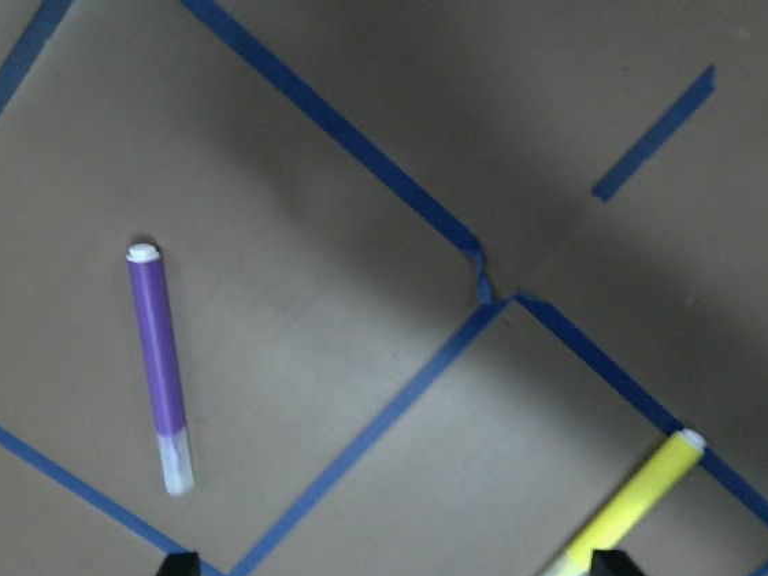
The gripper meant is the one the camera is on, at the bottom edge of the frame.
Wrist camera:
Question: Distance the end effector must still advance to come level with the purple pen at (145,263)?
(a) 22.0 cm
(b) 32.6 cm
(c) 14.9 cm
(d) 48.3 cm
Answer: (c) 14.9 cm

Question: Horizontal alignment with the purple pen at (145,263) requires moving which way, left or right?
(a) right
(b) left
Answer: (b) left

